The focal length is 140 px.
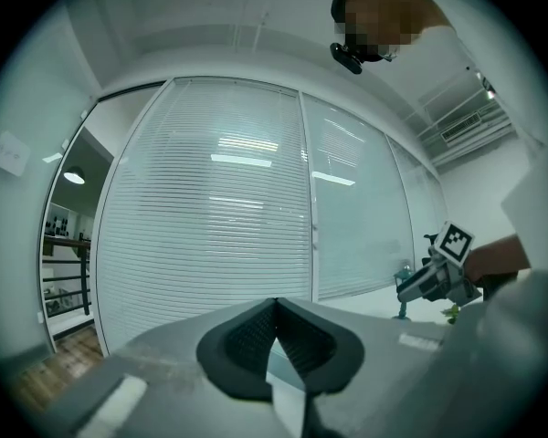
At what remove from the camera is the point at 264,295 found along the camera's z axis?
1.719ft

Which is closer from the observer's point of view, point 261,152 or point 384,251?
point 261,152

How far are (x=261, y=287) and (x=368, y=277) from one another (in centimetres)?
64.7

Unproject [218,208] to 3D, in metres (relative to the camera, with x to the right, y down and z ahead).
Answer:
(-0.237, -0.046, 0.565)

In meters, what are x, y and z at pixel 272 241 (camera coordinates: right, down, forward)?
(-0.006, 0.098, 0.593)

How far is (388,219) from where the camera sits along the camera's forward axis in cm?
85.7

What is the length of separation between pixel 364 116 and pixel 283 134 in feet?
3.724

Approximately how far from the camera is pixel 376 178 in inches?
36.10

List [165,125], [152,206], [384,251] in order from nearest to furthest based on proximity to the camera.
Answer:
[152,206], [165,125], [384,251]

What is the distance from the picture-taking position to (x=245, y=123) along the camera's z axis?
716 mm

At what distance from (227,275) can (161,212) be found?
1.298ft

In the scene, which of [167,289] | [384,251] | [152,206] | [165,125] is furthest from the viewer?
[384,251]

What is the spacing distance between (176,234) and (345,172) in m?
0.991

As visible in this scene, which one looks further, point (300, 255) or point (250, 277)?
point (300, 255)

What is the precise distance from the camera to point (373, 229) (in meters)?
0.783

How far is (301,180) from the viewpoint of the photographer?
0.712m

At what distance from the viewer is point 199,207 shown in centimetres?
54.3

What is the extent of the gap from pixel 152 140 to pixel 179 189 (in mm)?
374

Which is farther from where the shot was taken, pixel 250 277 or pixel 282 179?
pixel 282 179

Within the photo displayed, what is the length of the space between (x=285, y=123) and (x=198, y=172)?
62.3 cm

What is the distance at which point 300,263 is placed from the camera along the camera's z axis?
0.603m

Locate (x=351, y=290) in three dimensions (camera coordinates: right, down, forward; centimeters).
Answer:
(42.7, 38.9, 64.8)

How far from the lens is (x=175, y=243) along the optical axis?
0.481 metres
